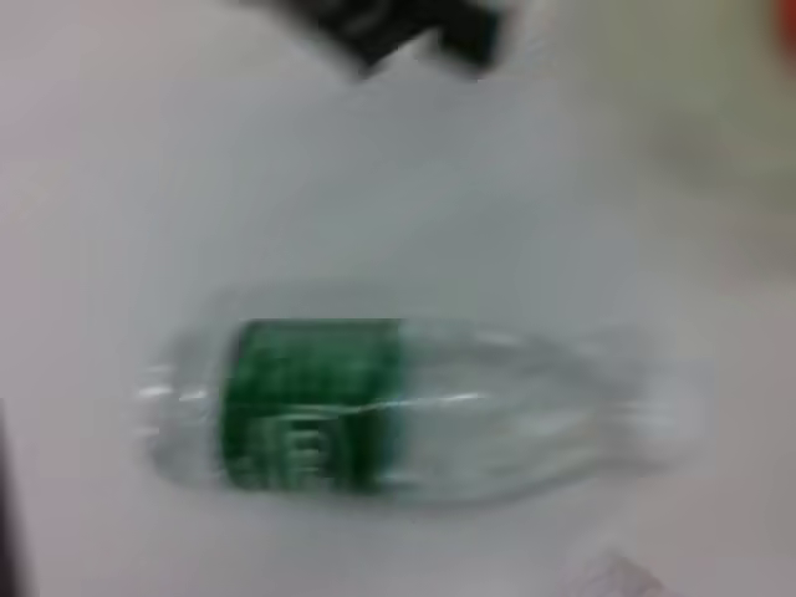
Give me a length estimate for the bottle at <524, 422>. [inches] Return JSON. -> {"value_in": 7.9}
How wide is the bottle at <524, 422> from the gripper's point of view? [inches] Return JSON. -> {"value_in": 2.7}
